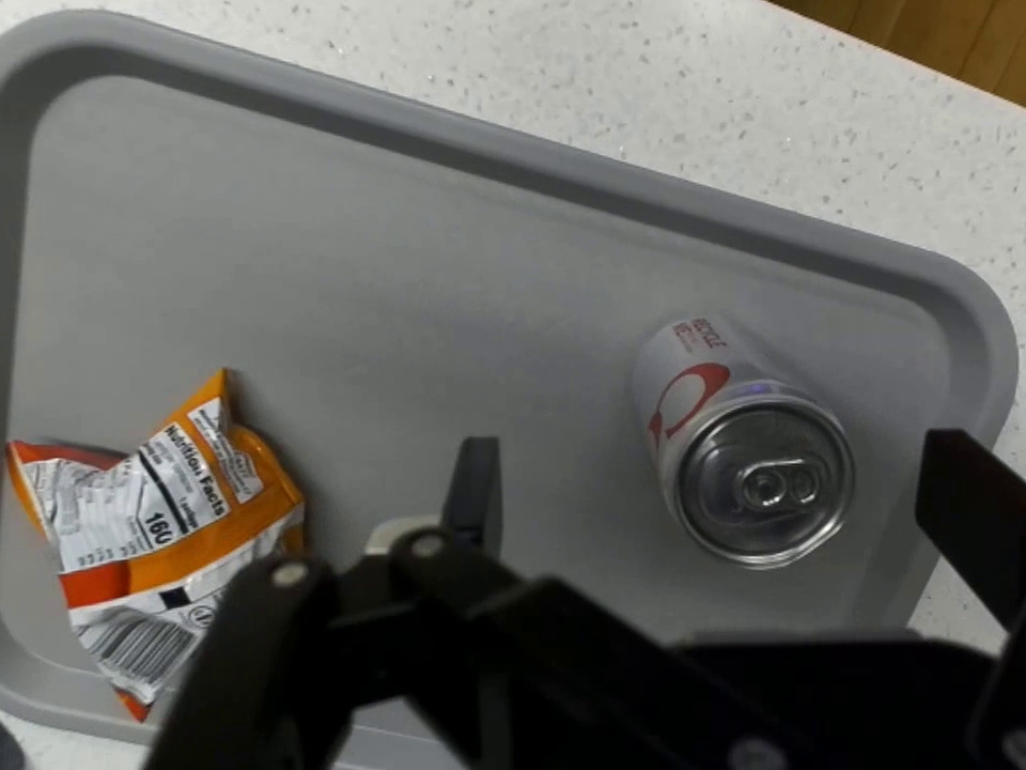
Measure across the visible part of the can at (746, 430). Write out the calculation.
Actual size ~ 5.2 cm
Opposite edges: (674, 515), (790, 380)
Size in the image = sqrt((790 - 674)**2 + (515 - 380)**2) = 178 px
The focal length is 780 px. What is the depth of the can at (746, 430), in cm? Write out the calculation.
Depth = focal length * actual size / size in the image = 780 * 5.2 / 178 = 22.8 cm
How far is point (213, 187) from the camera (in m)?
0.297
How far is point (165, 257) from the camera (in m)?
0.304
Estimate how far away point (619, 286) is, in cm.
31.4
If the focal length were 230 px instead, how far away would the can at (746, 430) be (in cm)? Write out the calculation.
Depth = focal length * actual size / size in the image = 230 * 5.2 / 178 = 6.7 cm
